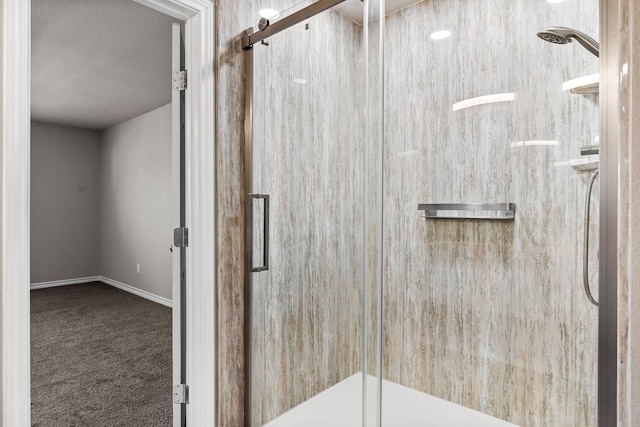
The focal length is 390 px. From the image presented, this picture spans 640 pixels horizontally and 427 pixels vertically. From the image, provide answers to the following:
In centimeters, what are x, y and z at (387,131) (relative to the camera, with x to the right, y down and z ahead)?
(30, -37, 173)

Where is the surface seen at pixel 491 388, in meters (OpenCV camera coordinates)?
(0.74, 0.76, 1.67)

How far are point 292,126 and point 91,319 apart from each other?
3.60m

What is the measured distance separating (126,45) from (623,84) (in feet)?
11.4

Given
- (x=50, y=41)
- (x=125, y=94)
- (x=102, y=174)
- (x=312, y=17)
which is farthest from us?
(x=102, y=174)

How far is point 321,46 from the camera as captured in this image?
1.75m

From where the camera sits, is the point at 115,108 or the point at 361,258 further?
the point at 115,108

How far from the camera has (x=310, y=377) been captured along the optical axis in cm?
185

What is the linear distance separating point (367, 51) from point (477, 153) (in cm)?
64

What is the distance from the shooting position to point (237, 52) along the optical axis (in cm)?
190

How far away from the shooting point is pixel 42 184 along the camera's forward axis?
18.7ft

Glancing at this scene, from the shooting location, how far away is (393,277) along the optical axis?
68.5 inches

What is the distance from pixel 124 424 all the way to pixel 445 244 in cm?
202

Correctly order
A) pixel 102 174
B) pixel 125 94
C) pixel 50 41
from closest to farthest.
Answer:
pixel 50 41 < pixel 125 94 < pixel 102 174

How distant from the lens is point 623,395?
2.05 feet

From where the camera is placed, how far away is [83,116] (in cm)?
544

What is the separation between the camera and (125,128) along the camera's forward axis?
5680 millimetres

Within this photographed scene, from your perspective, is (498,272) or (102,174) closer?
(498,272)

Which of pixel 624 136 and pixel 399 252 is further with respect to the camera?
pixel 399 252

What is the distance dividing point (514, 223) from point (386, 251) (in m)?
0.53

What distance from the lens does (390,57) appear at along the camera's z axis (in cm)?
171

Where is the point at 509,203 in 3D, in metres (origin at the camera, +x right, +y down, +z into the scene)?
(0.78, -0.04, 1.58)

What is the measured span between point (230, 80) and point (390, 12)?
0.80 m
